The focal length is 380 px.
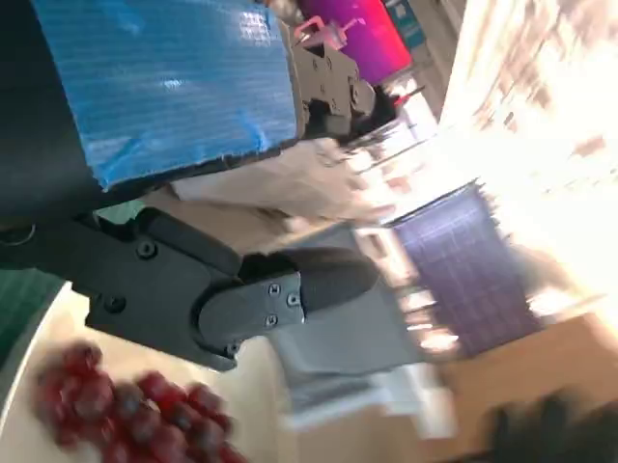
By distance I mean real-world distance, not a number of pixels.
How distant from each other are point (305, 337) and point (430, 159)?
4048 millimetres

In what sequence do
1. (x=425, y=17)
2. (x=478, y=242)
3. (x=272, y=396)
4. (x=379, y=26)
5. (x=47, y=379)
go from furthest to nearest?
1. (x=425, y=17)
2. (x=379, y=26)
3. (x=478, y=242)
4. (x=272, y=396)
5. (x=47, y=379)

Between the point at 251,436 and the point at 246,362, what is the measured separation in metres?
0.067

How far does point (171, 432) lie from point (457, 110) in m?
4.975

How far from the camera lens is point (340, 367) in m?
1.160

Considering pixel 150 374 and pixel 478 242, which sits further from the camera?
pixel 478 242

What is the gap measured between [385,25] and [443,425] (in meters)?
2.168

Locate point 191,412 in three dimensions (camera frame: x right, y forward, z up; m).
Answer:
(-0.076, 0.248, -0.118)

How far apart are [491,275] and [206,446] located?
149.7cm

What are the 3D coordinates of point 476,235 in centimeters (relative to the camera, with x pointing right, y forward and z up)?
(67.0, 149.7, -0.7)

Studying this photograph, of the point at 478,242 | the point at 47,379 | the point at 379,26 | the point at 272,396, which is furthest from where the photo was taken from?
the point at 379,26

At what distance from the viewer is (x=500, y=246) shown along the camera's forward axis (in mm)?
1484

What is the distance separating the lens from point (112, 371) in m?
0.260

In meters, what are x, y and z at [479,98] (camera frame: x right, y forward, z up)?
(2.038, 4.462, 1.606)

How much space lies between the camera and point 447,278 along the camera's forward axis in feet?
5.076

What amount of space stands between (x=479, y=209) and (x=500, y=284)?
0.314 metres

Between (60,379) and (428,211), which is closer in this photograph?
(60,379)

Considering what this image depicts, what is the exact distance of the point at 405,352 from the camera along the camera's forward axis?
1.102 meters

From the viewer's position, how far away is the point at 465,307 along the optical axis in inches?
61.17

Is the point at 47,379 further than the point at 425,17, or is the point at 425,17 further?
the point at 425,17

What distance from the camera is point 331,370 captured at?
1173 millimetres

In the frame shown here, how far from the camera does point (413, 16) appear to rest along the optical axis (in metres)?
4.366

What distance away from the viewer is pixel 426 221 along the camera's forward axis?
152.9 cm
